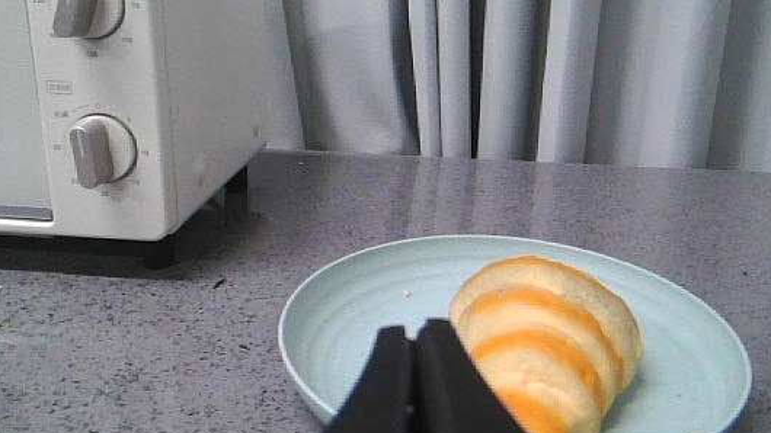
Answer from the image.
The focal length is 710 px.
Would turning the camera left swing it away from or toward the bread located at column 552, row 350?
away from

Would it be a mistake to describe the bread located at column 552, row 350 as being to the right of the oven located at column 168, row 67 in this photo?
no

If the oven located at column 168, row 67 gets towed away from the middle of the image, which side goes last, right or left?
right

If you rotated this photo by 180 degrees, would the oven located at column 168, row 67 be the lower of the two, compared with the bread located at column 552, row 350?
yes

